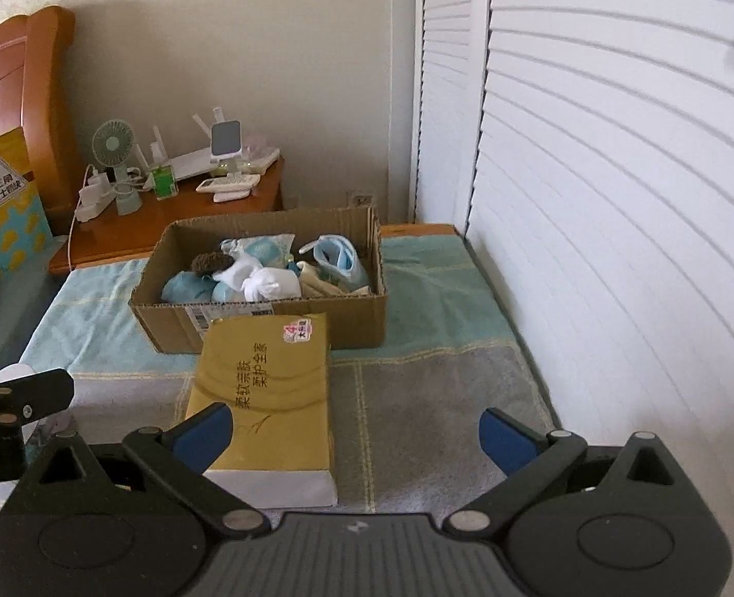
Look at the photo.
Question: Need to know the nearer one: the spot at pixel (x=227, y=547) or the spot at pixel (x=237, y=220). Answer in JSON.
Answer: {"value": "spot at pixel (x=227, y=547)"}

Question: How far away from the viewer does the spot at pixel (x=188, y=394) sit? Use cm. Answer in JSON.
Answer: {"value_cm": 30.1}

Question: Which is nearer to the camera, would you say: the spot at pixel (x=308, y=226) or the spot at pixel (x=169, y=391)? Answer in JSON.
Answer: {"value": "spot at pixel (x=169, y=391)"}

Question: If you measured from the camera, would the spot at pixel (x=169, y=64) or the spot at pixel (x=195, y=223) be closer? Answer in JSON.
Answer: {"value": "spot at pixel (x=195, y=223)"}

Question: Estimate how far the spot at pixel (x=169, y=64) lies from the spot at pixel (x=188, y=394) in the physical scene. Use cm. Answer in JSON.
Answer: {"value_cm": 85.1}

